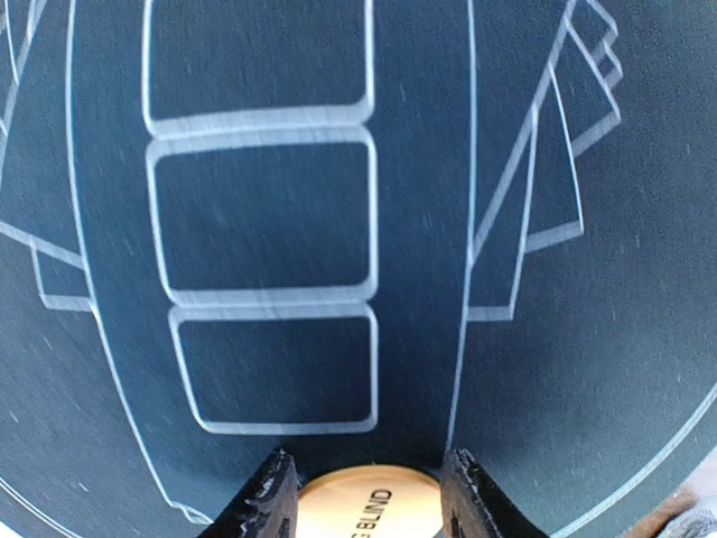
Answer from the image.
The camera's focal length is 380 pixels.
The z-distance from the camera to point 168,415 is 8.3cm.
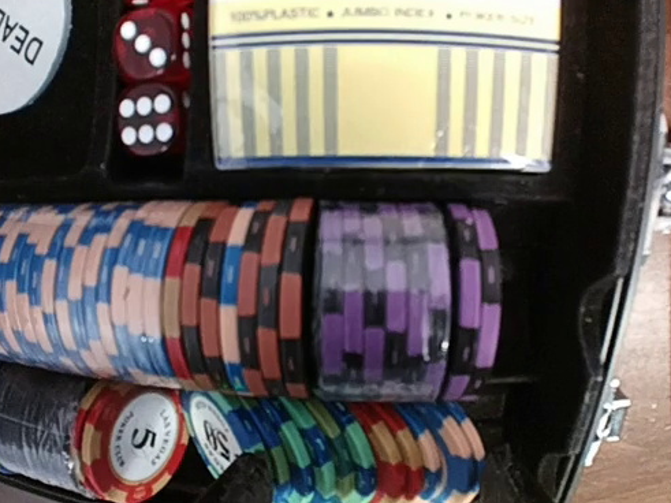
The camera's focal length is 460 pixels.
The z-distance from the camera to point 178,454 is 11.5cm.
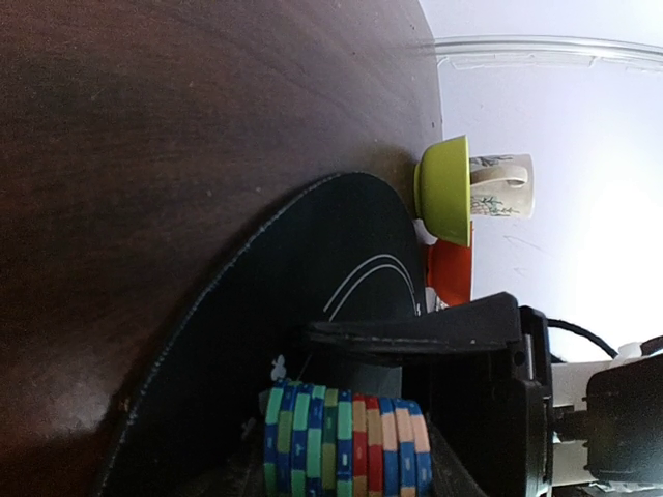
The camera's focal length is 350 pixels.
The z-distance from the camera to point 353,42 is 16.2cm.
